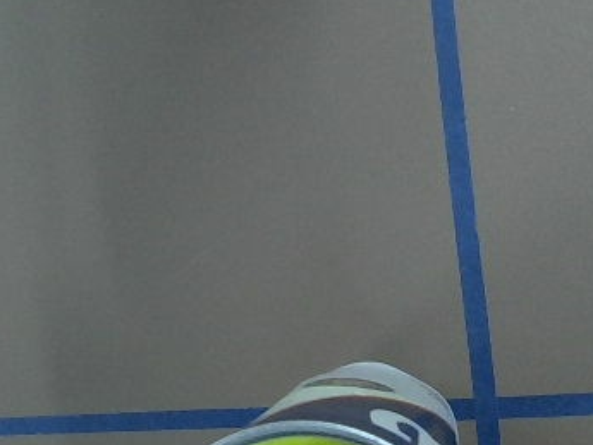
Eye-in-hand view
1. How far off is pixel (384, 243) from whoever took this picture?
Roughly 38.6 cm
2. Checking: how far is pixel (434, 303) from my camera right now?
Roughly 37.8 cm
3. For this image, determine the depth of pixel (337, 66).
Roughly 39.8 cm
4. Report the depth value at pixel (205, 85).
Roughly 41.2 cm
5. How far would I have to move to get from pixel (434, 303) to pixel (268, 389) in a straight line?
Roughly 9.1 cm
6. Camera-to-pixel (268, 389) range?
Roughly 39.1 cm
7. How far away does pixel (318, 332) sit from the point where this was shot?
Roughly 38.9 cm
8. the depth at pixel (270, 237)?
Roughly 39.8 cm
